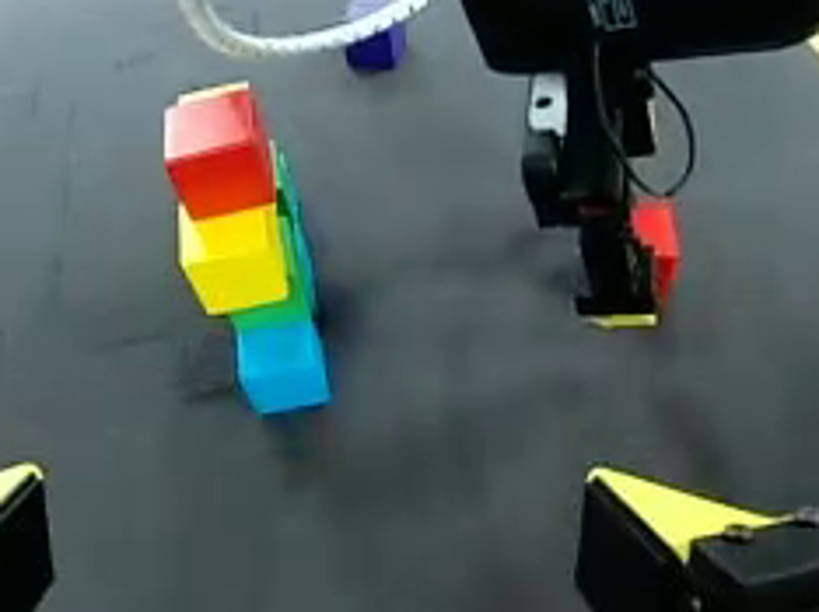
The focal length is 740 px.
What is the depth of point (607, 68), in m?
0.20
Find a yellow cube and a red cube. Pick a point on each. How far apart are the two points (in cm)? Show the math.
Yellow cube: pixel (232, 257), depth ≈ 24.5 cm
Red cube: pixel (218, 145), depth ≈ 23.6 cm
Gap in the image plane ≈ 3.7 cm
Depth gap = 24.5 - 23.6 = 0.9 cm
Straight-line distance = √(gap in the image plane² + depth gap²) = √(3.7² + 0.9²) = 3.8 cm
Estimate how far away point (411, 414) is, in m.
0.29
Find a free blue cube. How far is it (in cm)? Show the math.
Position in the image: (281, 354)
Edge pixels: (238, 375), (325, 361)
Span in pixels = √((325 - 238)² + (375 - 361)²) = 88 px
Actual span ≈ 3.4 cm
Depth = focal length × actual span / span in pixels = 740 × 3.4 / 88 = 28.6 cm
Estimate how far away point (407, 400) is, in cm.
29.0
